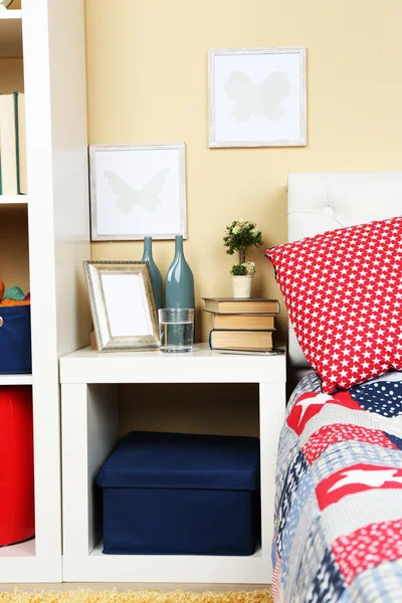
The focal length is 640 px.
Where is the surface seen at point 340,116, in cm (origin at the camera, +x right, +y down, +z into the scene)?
(45, -59, 205)

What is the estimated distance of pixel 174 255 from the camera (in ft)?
6.82

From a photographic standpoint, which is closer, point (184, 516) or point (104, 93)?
point (184, 516)

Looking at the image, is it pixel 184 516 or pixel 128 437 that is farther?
pixel 128 437

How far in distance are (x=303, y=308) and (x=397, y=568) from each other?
3.00 feet

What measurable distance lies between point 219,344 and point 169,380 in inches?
7.7

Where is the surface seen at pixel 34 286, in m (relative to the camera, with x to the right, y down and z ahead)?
(-0.43, -0.04, 1.65)

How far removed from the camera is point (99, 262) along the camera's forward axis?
1.84 m

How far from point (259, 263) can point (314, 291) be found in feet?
2.05

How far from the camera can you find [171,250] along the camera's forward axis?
211 centimetres

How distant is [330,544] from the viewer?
0.73 metres

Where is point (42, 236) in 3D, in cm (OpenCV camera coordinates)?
(-41, -17, 165)

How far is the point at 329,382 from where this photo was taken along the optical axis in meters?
1.38

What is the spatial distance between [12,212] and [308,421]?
1306 millimetres

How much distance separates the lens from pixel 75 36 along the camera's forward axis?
197 centimetres

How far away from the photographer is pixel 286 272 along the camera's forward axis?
1.55m

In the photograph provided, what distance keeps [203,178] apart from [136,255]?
0.34 m

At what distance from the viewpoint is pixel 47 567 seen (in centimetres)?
164

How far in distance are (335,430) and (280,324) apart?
3.40ft

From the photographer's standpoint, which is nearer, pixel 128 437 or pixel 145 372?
pixel 145 372

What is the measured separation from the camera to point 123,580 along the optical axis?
165 centimetres
